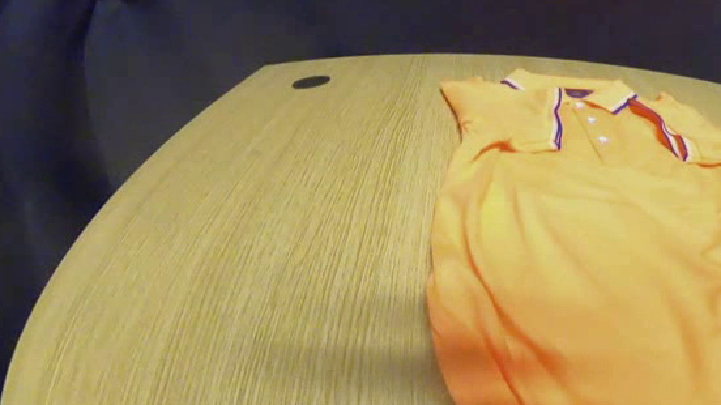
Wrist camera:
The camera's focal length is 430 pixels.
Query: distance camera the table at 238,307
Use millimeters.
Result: About 255mm from the camera.
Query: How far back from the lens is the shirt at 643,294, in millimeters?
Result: Roughly 200mm.
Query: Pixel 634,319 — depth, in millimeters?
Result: That's 187mm.
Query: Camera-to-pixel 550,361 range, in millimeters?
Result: That's 180mm.
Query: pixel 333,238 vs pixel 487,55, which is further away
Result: Pixel 487,55.
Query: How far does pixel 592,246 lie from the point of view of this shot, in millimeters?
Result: Depth: 242mm.
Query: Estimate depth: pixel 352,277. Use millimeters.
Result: Estimated at 260mm.
